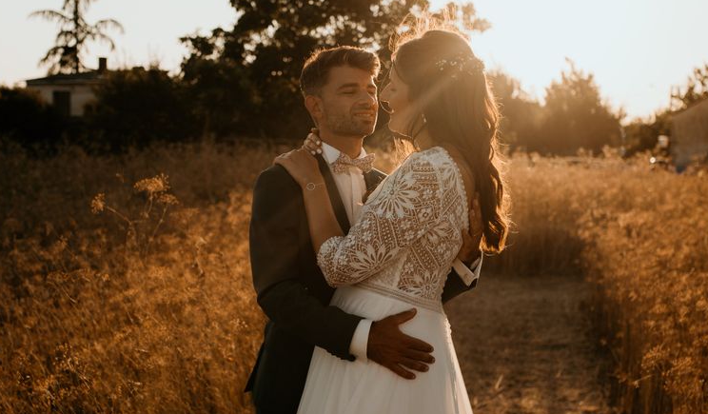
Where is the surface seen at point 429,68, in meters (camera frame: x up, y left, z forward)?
(0.42, -0.23, 2.25)

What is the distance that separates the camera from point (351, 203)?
2470mm

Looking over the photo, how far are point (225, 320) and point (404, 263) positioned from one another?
6.68ft

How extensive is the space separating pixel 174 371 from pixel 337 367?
1.71m

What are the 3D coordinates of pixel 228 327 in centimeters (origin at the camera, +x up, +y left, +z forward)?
(-65, 67, 391)

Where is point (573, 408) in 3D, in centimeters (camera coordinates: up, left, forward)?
(-138, -150, 501)

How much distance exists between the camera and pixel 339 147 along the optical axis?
2507mm

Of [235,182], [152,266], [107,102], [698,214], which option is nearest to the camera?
[152,266]

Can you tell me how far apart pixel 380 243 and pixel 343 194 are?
0.44 metres

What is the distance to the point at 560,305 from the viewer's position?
25.7 feet

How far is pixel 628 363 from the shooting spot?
5113 millimetres

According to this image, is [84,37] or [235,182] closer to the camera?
[235,182]

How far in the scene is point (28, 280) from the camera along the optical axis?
4.78 meters

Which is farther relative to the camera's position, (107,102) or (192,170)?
(107,102)

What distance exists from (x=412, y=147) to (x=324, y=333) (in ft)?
2.59

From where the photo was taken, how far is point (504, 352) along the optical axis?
20.6ft

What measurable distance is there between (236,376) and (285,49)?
1996 cm

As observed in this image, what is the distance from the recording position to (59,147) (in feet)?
44.1

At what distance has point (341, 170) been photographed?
2.44 m

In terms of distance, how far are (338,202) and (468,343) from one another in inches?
178

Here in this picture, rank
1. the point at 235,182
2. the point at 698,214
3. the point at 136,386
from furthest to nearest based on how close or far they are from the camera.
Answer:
the point at 235,182 > the point at 698,214 > the point at 136,386

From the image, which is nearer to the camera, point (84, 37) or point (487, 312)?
point (487, 312)

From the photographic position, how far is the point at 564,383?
18.1 ft
